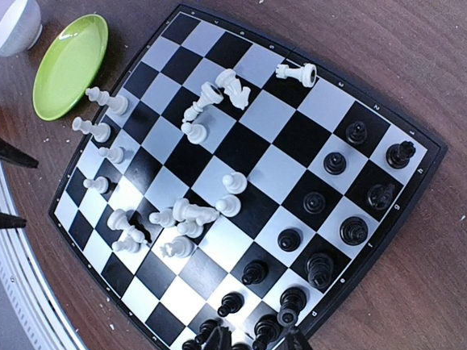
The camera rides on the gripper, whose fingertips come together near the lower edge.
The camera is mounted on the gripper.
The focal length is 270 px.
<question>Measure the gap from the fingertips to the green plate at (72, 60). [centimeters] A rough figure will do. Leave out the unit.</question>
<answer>38</answer>
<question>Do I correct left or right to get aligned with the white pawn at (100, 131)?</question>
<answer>left</answer>
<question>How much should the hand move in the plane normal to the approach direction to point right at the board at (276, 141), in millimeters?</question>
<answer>right 15 / up 42</answer>
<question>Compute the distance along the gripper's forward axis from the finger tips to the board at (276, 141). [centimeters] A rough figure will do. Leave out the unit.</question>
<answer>13</answer>
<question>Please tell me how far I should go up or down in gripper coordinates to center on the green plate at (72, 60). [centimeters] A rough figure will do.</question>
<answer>up 13</answer>
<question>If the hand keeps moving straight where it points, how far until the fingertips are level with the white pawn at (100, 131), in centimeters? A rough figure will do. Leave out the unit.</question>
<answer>17</answer>
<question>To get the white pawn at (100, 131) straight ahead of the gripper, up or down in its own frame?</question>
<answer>up</answer>
